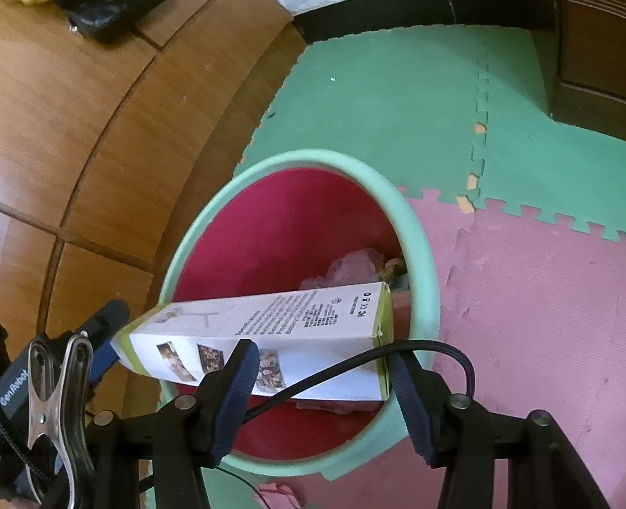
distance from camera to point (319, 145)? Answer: roughly 57.3 centimetres
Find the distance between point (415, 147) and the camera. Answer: roughly 45.7 centimetres
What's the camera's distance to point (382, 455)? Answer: roughly 32.9 centimetres
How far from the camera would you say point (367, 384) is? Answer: roughly 11.9 centimetres
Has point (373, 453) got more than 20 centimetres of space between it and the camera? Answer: no
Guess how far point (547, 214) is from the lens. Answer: roughly 31.3 centimetres
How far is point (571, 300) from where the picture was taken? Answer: roughly 26.5 centimetres
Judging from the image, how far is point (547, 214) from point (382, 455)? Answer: roughly 41.4 centimetres
